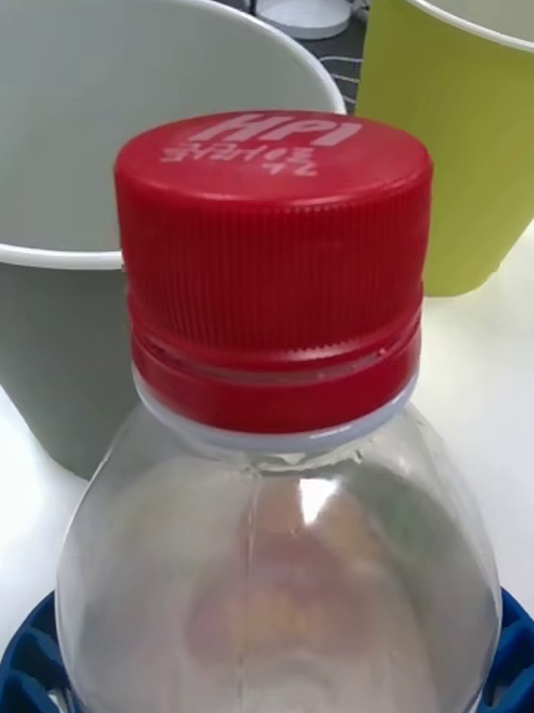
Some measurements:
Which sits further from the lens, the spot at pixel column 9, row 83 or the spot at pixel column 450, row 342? the spot at pixel column 450, row 342
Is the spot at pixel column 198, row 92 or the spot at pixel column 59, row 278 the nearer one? The closer one is the spot at pixel column 59, row 278.
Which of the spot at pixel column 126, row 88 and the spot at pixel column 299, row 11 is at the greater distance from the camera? Probably the spot at pixel column 299, row 11.
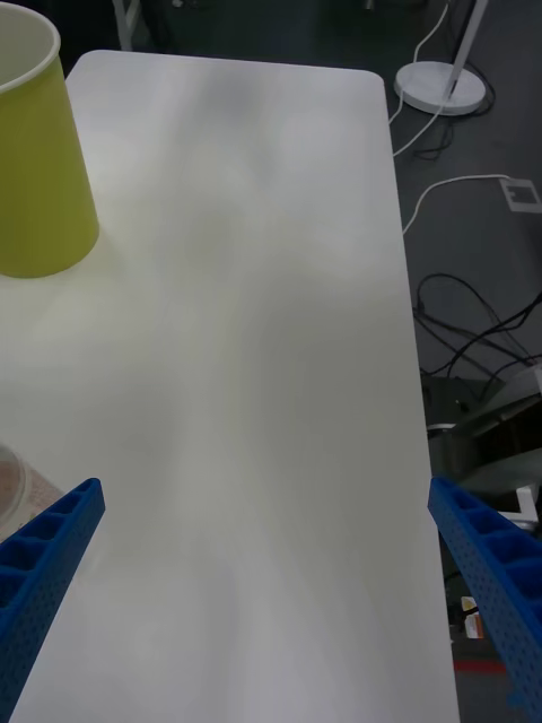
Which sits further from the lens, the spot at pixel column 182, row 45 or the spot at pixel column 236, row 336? the spot at pixel column 182, row 45
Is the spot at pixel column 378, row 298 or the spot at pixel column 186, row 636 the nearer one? The closer one is the spot at pixel column 186, row 636.
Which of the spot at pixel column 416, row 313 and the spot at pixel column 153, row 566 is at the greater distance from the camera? Probably the spot at pixel column 416, row 313.
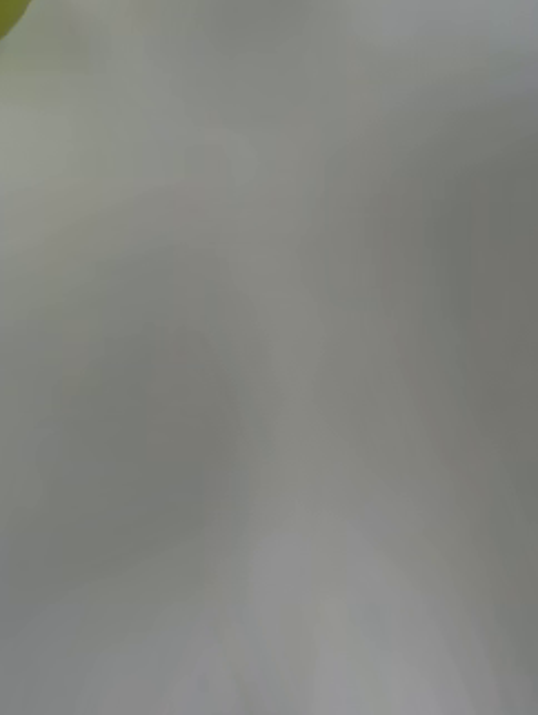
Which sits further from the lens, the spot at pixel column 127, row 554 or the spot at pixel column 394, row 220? the spot at pixel column 394, row 220
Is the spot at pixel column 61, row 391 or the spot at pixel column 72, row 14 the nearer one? The closer one is the spot at pixel column 61, row 391.
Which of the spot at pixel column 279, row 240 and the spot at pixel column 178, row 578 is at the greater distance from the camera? Probably the spot at pixel column 279, row 240.
